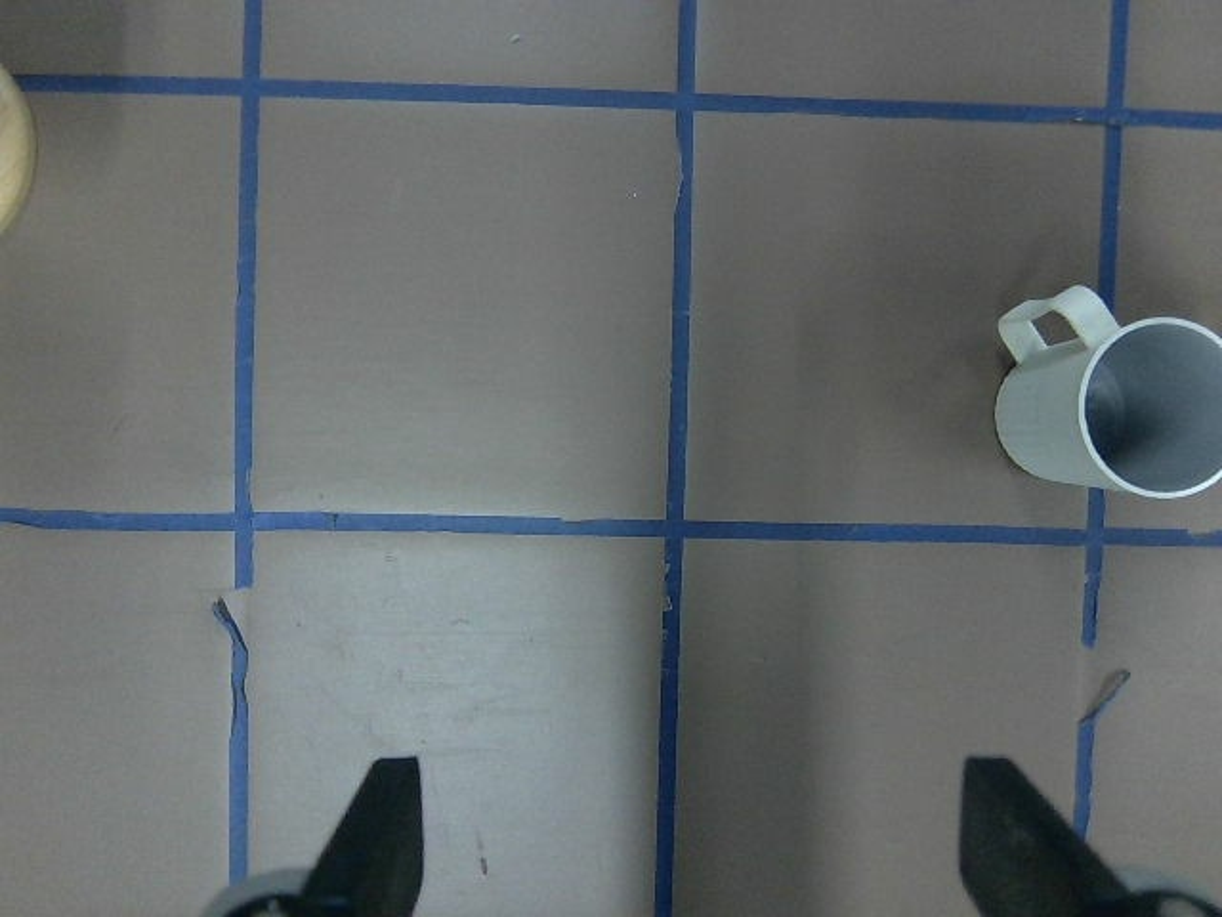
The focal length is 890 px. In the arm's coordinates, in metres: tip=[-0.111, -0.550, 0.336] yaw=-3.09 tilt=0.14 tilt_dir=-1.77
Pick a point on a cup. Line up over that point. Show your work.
Cup: at (1114, 409)
Where the gripper would land: (624, 576)
Gap right in the picture ≈ 0.280 m
Gap up in the picture ≈ 0.089 m
Picture right, in the arm's axes = (cos(yaw), sin(yaw)) = (cos(-3.09), sin(-3.09)) = (-0.999, -0.052)
Picture up, in the arm's axes = (-sin(yaw), cos(yaw)) = (0.052, -0.999)
Move = gap right × picture right + gap up × picture up = 0.280 × (-0.999, -0.052) + 0.089 × (0.052, -0.999) = (-0.275, -0.103) m
New position = tip + move = (-0.111, -0.550) + (-0.275, -0.103) = (-0.386, -0.653) m
Distance to move = √((-0.275)² + (-0.103)²) = 0.294 m
Lined up before the move (within 0.02 m)? 0.294 ≥ 0.02, so no
